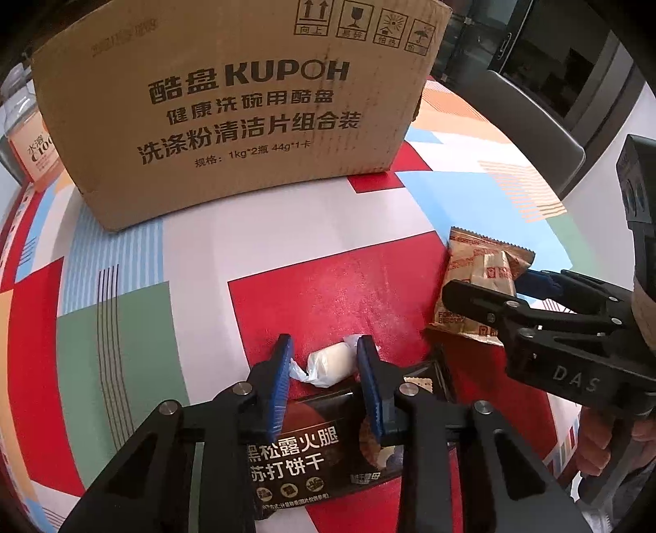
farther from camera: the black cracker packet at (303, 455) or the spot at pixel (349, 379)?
That's the spot at pixel (349, 379).
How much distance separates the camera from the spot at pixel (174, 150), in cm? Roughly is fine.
Around 11cm.
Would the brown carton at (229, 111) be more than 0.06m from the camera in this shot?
Yes
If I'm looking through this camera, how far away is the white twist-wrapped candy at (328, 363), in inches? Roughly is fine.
Its depth is about 4in.
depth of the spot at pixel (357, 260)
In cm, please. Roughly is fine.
About 16cm from the camera.
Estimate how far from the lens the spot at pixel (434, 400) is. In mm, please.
72mm or so.
